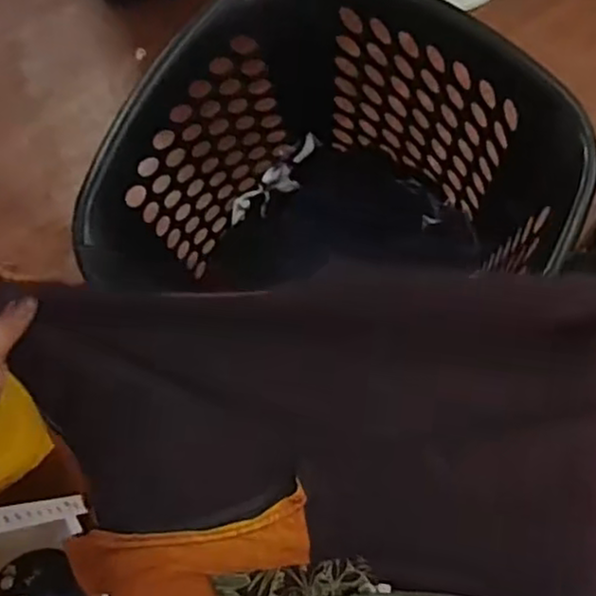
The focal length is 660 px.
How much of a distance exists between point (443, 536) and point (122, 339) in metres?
0.278

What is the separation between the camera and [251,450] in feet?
1.669

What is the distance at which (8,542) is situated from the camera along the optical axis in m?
0.995

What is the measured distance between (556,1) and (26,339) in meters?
0.978

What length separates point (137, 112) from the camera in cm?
63.7

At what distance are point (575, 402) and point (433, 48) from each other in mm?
380

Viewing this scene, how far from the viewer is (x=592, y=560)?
45.5cm

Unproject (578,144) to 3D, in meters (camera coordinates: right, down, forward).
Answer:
(0.254, -0.133, 0.597)

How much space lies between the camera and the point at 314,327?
47.2cm

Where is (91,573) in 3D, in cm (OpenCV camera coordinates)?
(-17.1, 23.4, 54.4)

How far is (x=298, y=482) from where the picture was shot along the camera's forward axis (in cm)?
51.6

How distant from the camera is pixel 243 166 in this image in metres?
0.840

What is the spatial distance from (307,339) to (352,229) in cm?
36.0

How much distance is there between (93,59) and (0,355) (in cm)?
74.3

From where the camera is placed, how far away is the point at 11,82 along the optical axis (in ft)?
3.752

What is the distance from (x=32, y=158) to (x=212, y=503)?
757 millimetres

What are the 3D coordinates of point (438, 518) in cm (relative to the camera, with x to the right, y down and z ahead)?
(10.4, 16.4, 46.0)

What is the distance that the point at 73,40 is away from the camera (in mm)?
1121
